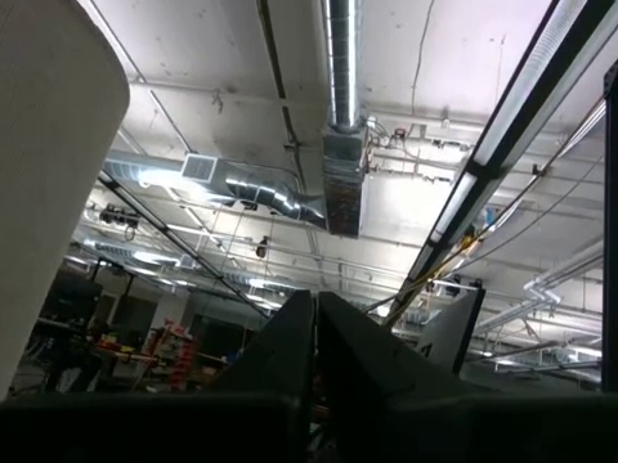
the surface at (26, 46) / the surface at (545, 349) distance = 5.69 m
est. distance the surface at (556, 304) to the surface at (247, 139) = 3.34 m
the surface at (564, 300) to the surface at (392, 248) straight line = 1.73 m
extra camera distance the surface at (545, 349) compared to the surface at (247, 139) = 1.36 m
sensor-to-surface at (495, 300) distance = 4.68 m
